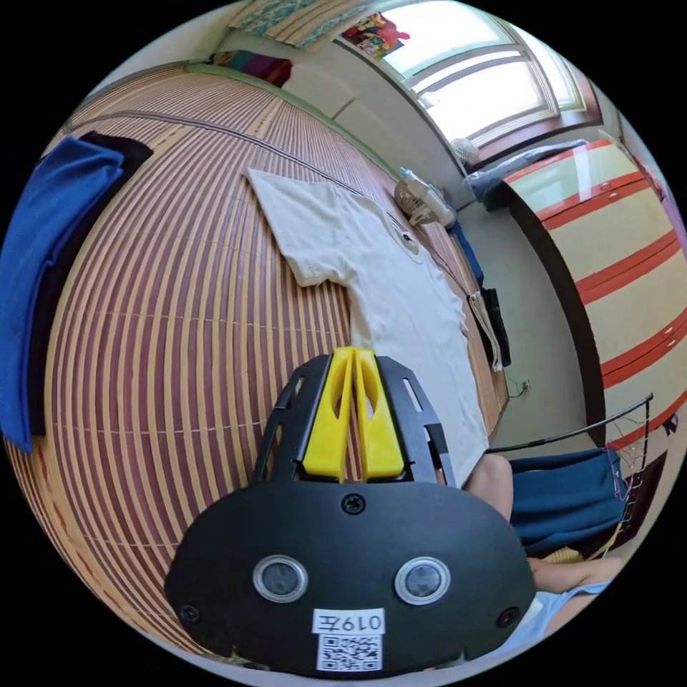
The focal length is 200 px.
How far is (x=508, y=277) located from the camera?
1324mm

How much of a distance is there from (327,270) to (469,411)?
1.727ft

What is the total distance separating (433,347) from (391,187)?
898 millimetres

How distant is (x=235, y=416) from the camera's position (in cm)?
12.8

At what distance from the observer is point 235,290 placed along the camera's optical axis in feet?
0.511

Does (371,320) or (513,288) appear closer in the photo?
(371,320)

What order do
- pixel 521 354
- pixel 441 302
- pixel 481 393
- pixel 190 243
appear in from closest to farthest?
pixel 190 243
pixel 441 302
pixel 481 393
pixel 521 354

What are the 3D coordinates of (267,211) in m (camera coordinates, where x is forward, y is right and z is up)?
(0.199, -0.094, 0.166)

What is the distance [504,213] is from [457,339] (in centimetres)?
181.2

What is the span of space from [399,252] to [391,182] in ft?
2.835

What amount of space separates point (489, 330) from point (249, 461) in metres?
1.142

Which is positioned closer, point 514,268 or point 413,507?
point 413,507

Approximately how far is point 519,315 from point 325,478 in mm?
1894

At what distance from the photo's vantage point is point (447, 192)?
135.7cm

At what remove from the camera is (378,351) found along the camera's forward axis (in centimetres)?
25.8

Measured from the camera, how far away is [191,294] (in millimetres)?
127

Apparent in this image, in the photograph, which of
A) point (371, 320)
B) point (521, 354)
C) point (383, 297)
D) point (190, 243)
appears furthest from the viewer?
point (521, 354)

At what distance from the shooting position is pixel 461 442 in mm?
415

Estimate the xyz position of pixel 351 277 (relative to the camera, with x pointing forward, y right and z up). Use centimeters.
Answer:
(23.9, 0.7, 8.9)

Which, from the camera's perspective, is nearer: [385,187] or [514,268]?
[385,187]

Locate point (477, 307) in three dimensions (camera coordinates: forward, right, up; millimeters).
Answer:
(925, 700, 223)

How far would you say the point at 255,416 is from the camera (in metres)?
0.139

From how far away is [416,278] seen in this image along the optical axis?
45.5 cm
